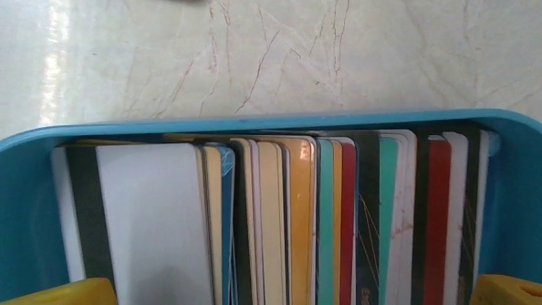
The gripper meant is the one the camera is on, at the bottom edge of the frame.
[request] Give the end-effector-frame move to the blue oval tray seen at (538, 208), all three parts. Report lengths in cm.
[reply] 8.8cm right; 0.2cm up; 3.9cm forward
